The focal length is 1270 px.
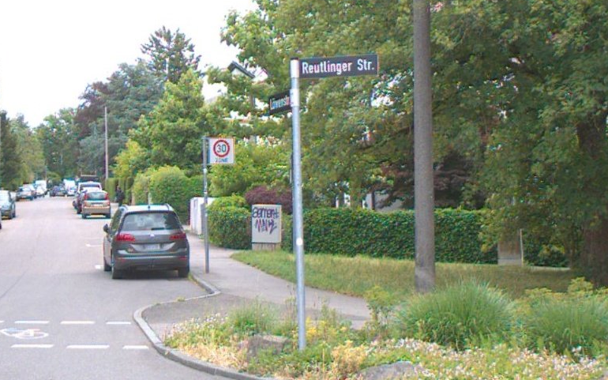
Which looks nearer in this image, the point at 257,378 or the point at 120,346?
the point at 257,378

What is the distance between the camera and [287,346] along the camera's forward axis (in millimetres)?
13057

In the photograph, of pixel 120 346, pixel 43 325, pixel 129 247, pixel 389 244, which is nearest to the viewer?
pixel 120 346

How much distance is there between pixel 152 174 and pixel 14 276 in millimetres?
43010

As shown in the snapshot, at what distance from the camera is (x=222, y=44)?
5016 cm

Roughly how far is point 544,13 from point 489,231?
9.16m

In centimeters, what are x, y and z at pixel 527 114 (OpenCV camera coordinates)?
(397, -129, 2304)

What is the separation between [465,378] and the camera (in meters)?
11.0

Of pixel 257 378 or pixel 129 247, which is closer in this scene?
pixel 257 378

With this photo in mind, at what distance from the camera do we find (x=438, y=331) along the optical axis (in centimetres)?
1371

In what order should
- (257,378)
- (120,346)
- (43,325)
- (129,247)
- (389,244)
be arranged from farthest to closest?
(389,244) > (129,247) > (43,325) > (120,346) > (257,378)

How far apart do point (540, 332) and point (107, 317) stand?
8015 millimetres

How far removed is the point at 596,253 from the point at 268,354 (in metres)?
14.8

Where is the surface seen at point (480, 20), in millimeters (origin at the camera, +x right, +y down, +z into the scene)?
(2864, -2618, 21063)

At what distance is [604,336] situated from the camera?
13984 mm

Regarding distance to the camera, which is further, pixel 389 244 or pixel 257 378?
pixel 389 244

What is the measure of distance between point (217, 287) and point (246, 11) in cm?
2873

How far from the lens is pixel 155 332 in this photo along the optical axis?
17327 millimetres

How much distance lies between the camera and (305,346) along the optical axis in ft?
42.0

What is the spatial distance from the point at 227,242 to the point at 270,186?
8.11m

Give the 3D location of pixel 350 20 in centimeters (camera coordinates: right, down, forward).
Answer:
(104, -368, 2933)

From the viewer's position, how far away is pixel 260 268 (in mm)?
30394

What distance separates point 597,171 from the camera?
2342 cm
